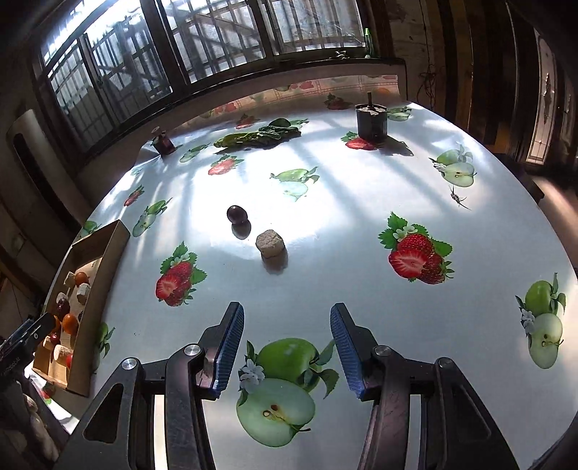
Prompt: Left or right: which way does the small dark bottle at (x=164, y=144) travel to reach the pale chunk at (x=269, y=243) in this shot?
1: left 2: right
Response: 2

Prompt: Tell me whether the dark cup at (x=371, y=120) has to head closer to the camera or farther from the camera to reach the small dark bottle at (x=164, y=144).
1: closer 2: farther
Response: 2

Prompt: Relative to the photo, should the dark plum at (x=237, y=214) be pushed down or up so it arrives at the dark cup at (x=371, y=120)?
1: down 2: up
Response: 2

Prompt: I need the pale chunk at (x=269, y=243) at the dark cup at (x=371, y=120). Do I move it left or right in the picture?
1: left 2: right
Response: 2

